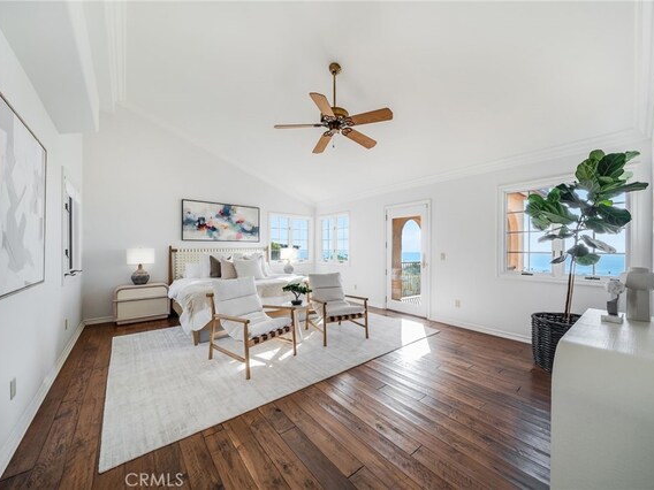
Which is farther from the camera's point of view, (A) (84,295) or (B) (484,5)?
(A) (84,295)

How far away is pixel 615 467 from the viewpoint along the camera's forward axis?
1003 mm

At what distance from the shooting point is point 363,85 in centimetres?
311

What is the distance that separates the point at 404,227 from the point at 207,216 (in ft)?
12.6

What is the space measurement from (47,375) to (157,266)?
2756 mm

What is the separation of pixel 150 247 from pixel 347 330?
3.70 metres

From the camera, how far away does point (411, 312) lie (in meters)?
4.97

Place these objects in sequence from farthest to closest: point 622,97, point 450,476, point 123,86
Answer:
point 123,86, point 622,97, point 450,476

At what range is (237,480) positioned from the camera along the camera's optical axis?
1539 mm

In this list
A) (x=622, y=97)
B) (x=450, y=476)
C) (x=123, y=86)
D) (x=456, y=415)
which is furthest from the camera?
(x=123, y=86)

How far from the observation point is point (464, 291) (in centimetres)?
418

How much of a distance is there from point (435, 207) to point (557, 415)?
3769 millimetres

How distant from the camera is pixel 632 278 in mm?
1557

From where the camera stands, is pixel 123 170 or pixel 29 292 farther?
pixel 123 170

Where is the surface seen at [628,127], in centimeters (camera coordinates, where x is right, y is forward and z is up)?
(308, 274, 120)

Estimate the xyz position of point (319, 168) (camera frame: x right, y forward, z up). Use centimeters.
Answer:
(-13, 538, 146)

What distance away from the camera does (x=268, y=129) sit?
4485 millimetres

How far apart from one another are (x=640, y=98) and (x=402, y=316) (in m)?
3.84

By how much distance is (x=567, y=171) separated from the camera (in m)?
3.24

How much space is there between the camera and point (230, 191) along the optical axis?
5967mm

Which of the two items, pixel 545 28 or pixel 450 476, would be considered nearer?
pixel 450 476

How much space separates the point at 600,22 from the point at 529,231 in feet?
7.47

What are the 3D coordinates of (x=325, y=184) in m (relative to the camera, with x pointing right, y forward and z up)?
(-0.02, 6.02, 1.29)
